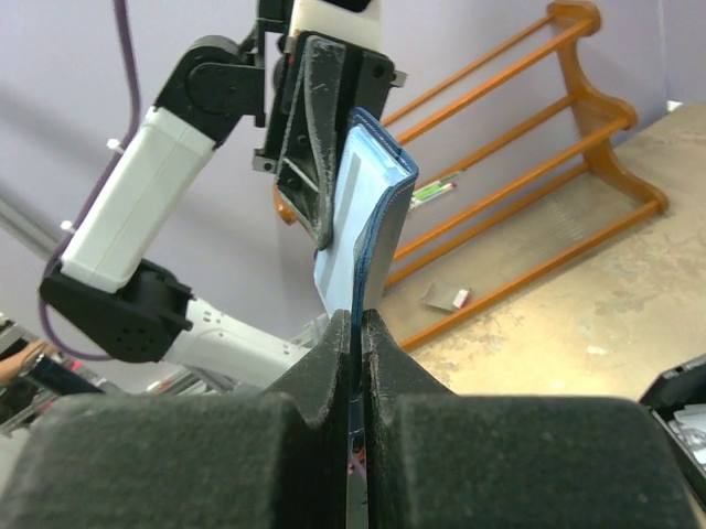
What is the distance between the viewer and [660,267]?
591 millimetres

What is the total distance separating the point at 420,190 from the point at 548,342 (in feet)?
1.020

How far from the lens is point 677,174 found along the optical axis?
683 millimetres

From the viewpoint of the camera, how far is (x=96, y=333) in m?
0.404

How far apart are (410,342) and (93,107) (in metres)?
0.572

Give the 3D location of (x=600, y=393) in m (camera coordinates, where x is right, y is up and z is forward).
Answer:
(0.291, -0.150, 0.519)

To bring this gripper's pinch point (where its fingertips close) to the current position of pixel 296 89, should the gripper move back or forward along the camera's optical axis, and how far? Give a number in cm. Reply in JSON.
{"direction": "forward", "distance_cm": 11.2}

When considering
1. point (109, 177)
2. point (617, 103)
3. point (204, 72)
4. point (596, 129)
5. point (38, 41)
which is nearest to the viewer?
point (204, 72)

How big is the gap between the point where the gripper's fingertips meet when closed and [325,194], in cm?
11.2

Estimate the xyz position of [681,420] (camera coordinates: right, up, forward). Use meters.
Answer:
(0.330, -0.154, 0.439)

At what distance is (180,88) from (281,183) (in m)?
0.114

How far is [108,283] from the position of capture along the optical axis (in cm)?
39.0

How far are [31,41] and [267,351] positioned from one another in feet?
1.592

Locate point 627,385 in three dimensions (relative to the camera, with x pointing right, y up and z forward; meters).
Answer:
(0.317, -0.137, 0.510)

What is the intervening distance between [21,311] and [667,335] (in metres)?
0.963

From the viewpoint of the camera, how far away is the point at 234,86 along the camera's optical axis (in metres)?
0.315

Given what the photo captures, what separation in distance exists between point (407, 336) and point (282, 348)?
0.279 meters

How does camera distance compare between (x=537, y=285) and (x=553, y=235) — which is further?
(x=553, y=235)

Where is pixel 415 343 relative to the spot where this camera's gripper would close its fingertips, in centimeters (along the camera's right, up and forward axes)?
(9.0, -10.2, 55.3)

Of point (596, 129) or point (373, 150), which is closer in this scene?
point (373, 150)

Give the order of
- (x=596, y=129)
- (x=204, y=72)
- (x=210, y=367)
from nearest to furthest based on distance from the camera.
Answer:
(x=204, y=72) < (x=210, y=367) < (x=596, y=129)

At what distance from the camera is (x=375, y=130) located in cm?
21.4

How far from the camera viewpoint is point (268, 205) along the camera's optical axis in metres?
0.732

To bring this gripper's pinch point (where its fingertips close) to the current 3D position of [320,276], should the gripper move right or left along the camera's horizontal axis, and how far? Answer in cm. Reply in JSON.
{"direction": "left", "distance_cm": 2.2}

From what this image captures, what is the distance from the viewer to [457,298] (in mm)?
715

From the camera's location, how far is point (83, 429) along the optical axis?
33 mm

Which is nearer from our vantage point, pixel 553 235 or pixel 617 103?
pixel 617 103
